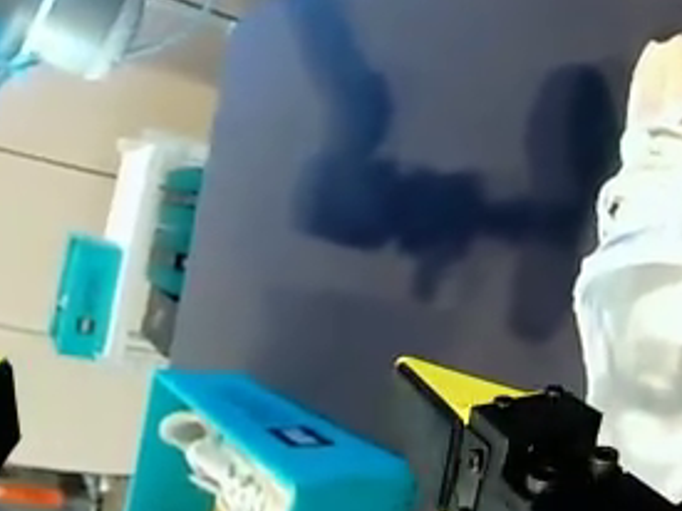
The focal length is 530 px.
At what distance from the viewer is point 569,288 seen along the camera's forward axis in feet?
1.244

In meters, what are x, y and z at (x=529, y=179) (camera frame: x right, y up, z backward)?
(0.162, 0.057, -0.422)

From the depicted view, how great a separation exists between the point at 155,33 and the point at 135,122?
1.309 feet

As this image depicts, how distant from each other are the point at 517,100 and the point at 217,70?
201.3 cm

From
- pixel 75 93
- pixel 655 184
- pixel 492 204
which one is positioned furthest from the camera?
pixel 75 93

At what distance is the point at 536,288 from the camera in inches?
15.89

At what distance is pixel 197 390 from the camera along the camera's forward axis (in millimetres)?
597

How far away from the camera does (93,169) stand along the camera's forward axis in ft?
6.568

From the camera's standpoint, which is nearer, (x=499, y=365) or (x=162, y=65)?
(x=499, y=365)

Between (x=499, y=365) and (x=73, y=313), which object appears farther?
(x=73, y=313)

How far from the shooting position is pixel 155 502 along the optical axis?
67.6cm

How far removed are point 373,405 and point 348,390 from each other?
4.4 cm

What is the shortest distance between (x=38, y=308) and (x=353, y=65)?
199.8 centimetres

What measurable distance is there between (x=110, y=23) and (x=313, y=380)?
1.477ft

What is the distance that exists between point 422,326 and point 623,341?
257 mm

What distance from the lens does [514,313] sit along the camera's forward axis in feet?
1.370

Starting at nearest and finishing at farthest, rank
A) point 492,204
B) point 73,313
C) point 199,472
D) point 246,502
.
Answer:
point 492,204, point 246,502, point 199,472, point 73,313

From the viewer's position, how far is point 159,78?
80.87 inches

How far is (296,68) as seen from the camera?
76.3cm

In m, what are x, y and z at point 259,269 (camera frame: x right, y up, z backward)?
(-0.119, -0.020, -0.765)

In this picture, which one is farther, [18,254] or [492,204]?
[18,254]

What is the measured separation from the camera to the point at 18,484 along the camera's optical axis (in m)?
3.230

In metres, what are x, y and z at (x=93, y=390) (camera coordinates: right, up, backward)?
(-1.162, -0.702, -2.307)
